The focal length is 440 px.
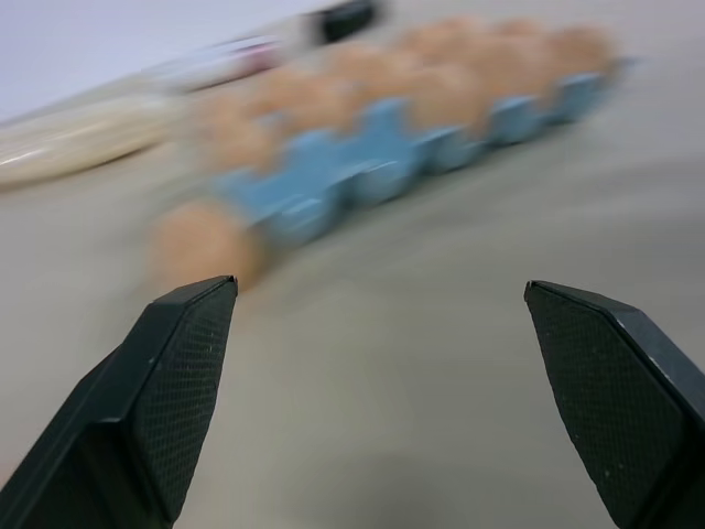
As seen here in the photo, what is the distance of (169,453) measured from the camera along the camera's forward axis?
0.216 ft

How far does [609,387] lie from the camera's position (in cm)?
7.1

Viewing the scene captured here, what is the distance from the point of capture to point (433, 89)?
213 millimetres

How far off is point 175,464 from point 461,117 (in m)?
0.199

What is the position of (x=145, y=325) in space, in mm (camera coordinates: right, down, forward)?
(-33, 10, 70)

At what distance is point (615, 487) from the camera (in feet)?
0.229

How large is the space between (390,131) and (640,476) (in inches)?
6.99

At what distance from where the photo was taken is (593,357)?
0.249ft

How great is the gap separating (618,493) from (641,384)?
0.77 inches

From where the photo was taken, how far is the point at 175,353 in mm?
68

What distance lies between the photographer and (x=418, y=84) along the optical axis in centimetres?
21.7

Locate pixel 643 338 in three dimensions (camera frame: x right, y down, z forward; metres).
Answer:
(0.046, 0.012, 0.068)

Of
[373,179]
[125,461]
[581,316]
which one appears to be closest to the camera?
[125,461]

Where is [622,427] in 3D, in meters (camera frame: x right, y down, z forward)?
(0.043, 0.026, 0.068)

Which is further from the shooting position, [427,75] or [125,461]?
[427,75]

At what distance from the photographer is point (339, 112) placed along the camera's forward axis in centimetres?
21.9

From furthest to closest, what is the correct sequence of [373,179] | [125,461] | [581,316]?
1. [373,179]
2. [581,316]
3. [125,461]

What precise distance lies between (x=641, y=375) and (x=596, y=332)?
0.012 metres

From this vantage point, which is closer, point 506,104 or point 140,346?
point 140,346

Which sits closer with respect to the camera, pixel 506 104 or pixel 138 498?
pixel 138 498

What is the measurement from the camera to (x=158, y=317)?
71 millimetres
